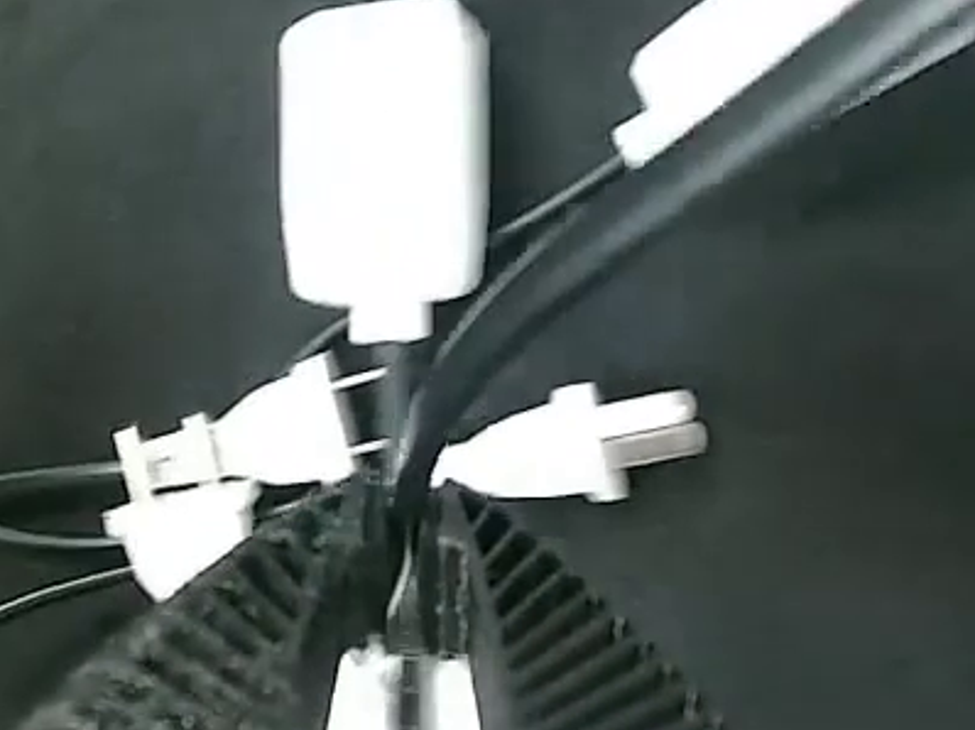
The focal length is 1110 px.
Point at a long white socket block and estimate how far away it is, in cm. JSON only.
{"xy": [807, 1], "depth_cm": 17.2}
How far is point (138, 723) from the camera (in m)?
0.09
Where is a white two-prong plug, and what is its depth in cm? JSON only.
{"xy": [576, 449], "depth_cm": 18.8}
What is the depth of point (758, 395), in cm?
19.5
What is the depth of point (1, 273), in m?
0.22
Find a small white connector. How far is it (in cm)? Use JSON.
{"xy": [207, 478], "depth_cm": 20.5}
